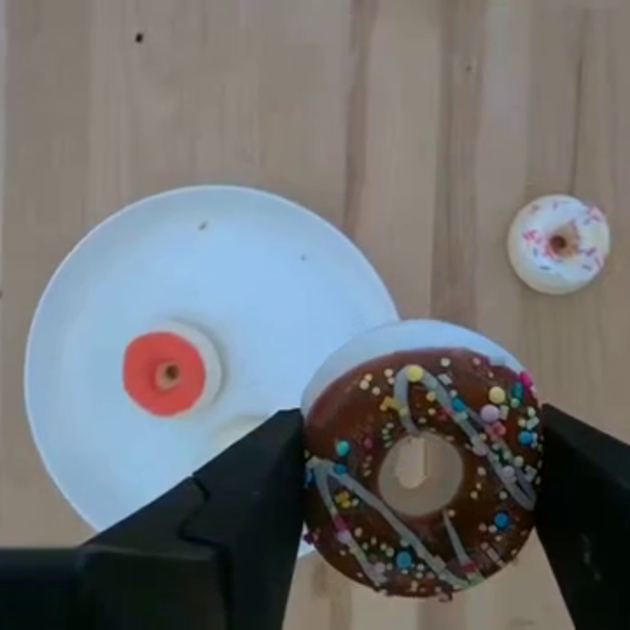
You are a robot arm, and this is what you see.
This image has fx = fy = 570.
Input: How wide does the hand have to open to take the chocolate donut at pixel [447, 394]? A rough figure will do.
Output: 0.04 m
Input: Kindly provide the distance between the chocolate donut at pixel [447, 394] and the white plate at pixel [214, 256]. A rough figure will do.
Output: 0.23 m
